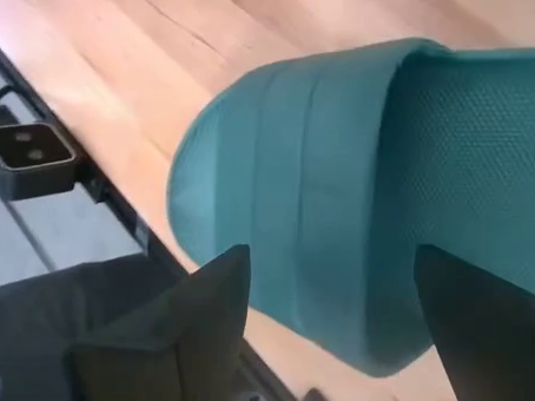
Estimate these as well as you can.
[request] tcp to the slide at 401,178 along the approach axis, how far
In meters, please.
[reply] 0.015m
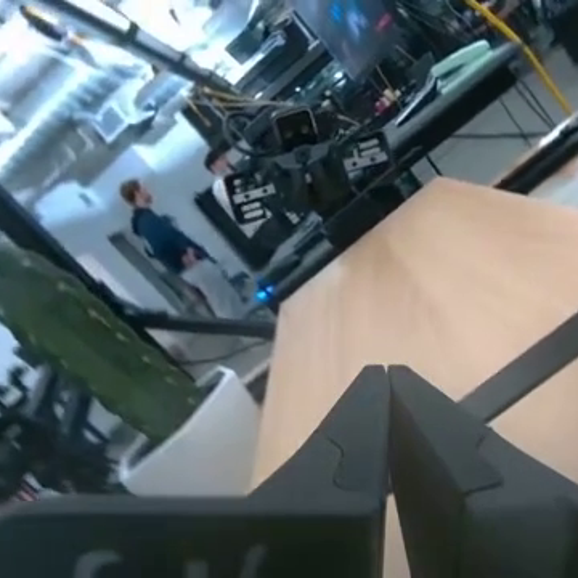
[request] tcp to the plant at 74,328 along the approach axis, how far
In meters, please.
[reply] 0.305m
